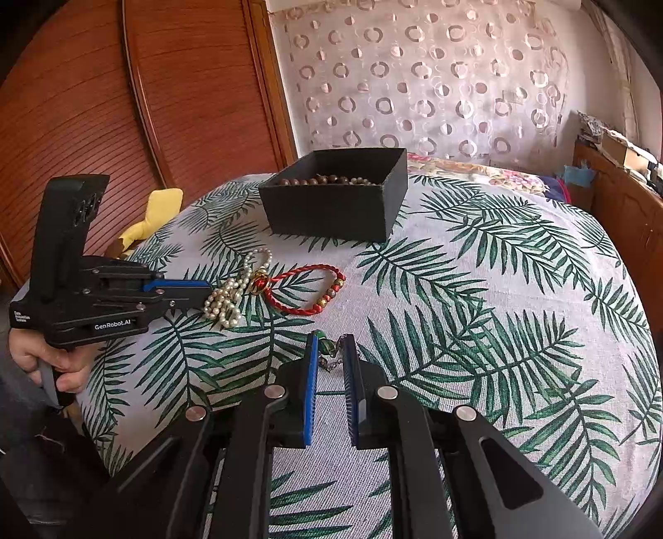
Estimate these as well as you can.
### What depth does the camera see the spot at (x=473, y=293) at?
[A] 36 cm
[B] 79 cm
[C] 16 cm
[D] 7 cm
[C]

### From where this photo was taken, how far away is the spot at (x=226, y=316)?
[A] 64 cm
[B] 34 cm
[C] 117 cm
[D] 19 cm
[D]

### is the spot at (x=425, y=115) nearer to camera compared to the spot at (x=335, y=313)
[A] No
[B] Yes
[A]

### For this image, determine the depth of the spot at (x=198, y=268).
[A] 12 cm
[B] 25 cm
[B]

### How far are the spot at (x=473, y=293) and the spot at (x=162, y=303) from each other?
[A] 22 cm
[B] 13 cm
[A]

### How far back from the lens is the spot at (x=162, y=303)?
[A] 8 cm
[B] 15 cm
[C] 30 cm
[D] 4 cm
[B]

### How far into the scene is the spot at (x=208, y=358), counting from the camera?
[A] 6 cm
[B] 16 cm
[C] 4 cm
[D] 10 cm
[B]

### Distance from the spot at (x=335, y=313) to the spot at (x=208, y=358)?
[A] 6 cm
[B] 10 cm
[B]

